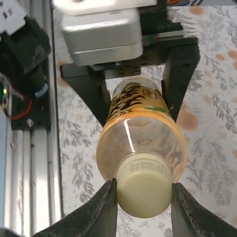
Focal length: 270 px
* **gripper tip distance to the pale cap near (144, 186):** 11 millimetres.
